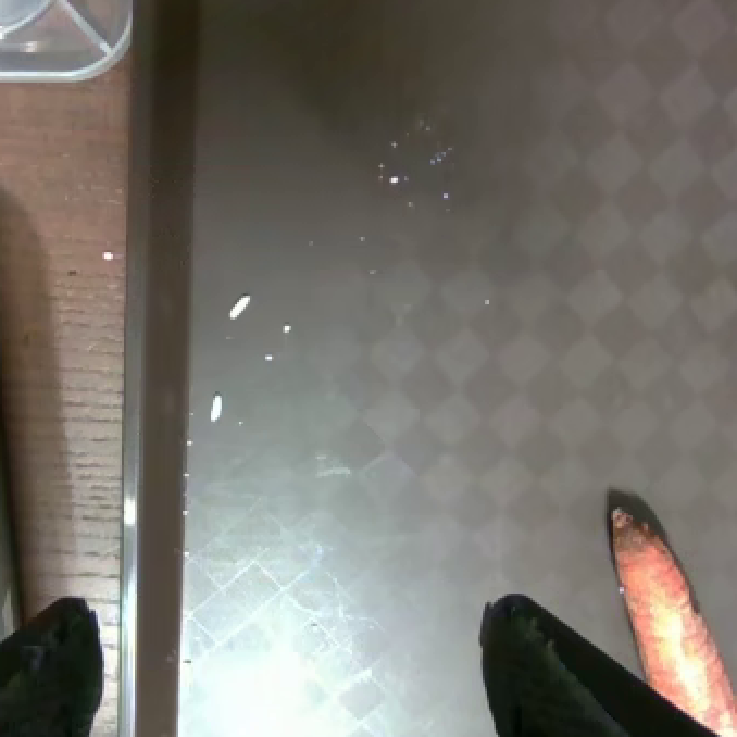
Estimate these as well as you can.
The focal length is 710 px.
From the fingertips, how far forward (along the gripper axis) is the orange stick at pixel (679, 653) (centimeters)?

7.3 centimeters

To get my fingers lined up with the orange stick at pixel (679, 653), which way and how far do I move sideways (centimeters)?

right: 11.1 centimeters

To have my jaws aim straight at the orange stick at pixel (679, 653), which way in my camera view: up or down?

down

